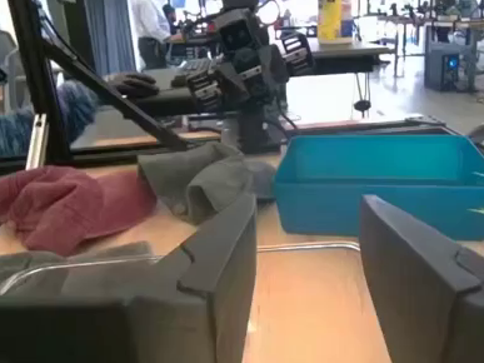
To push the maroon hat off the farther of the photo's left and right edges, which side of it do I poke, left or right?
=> Left
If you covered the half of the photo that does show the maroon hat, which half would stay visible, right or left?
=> Right
